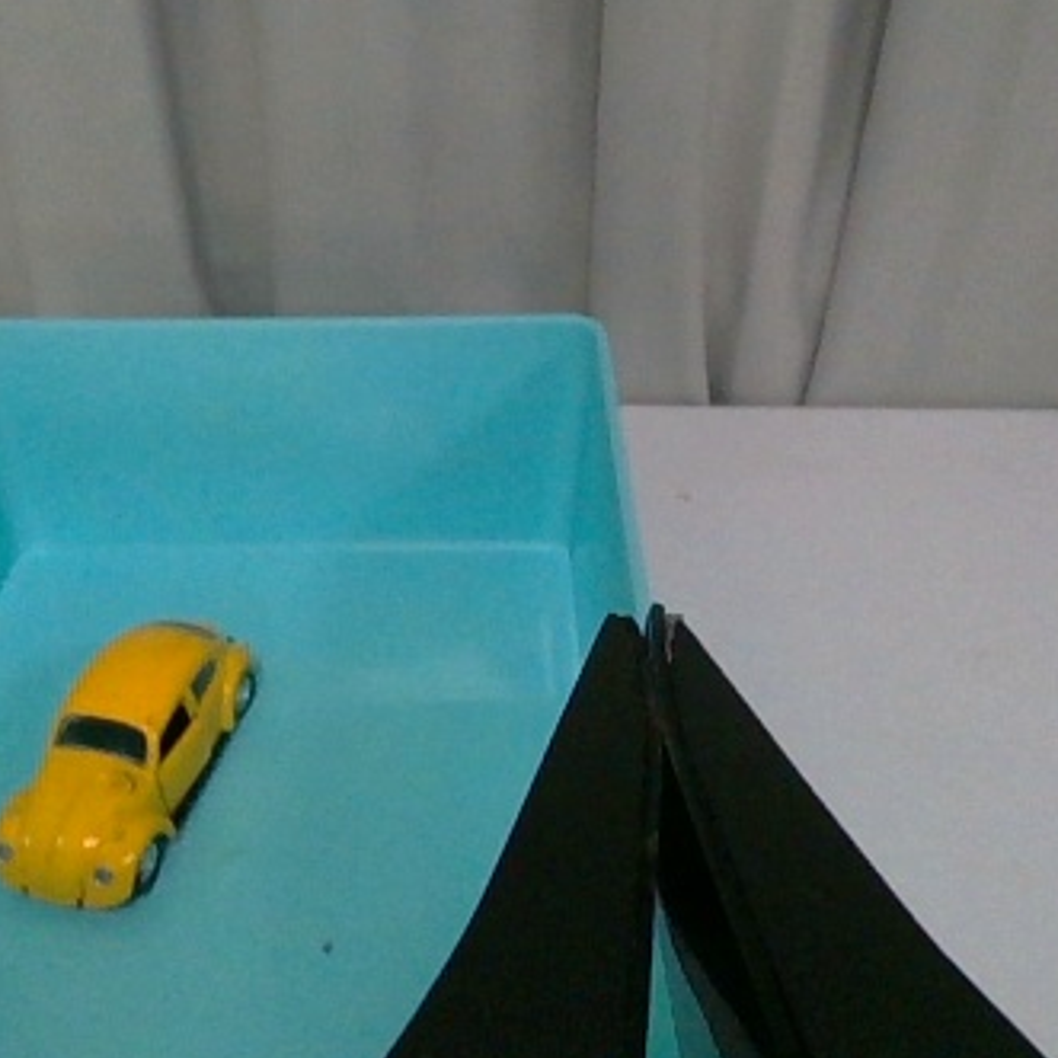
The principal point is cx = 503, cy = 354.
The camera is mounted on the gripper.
Taking the camera as the origin, where is the toy? Express it as x, y, z in cm along x right, y down, z forward.
(-10.5, 10.6, 37.2)
